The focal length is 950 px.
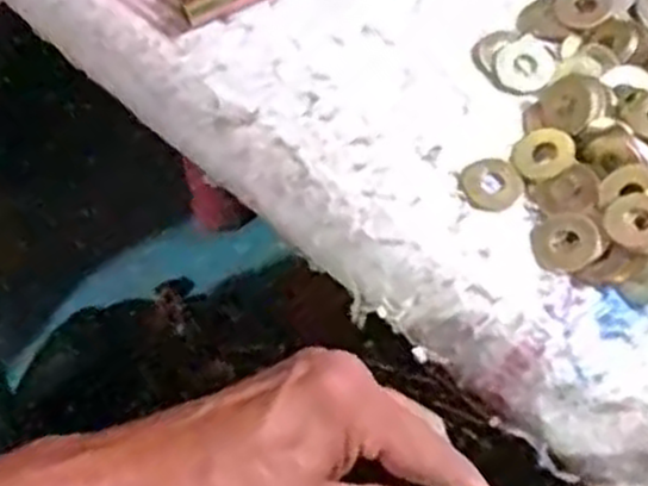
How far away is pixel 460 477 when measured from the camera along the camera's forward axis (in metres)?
0.318

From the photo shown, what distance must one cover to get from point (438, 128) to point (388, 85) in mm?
30

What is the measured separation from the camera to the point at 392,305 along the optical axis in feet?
1.244

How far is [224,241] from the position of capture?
910 millimetres

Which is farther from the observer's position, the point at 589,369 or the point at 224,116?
the point at 224,116

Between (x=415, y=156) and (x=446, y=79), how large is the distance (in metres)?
0.044

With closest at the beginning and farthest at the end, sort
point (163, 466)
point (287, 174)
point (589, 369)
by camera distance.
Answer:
point (163, 466) < point (589, 369) < point (287, 174)

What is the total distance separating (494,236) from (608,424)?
84mm

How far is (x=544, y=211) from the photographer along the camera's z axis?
0.384 m

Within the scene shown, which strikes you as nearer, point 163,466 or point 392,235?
point 163,466

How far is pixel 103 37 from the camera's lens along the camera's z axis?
43.3cm

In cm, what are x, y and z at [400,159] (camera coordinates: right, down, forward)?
(3.2, -3.5, 39.7)

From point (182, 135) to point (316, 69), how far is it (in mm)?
65

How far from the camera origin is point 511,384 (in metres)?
0.365

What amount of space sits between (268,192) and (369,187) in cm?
4.3

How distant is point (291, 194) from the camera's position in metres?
0.396

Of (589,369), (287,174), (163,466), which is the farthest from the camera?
(287,174)

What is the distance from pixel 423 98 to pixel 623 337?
0.431 ft

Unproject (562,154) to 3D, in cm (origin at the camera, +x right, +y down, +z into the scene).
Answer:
(9.8, -3.6, 39.1)

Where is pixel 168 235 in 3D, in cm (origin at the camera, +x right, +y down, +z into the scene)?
(-14.9, -0.7, 90.5)

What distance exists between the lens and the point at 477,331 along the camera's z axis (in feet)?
1.212

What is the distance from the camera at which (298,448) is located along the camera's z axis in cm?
28.8

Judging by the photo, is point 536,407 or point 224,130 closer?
point 536,407
